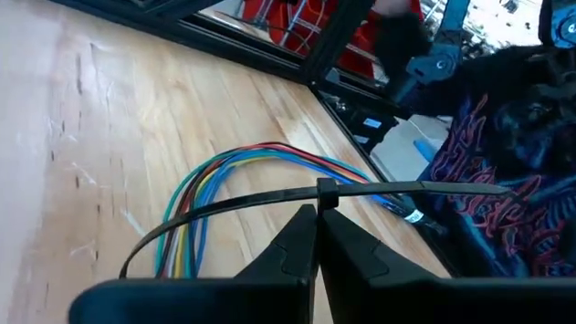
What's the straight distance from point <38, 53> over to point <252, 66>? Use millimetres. 235
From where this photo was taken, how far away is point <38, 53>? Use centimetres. 21.1
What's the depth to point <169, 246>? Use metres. 0.154
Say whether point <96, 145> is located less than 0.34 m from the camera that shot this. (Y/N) Y.
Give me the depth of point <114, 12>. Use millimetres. 298
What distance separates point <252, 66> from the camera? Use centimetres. 40.0
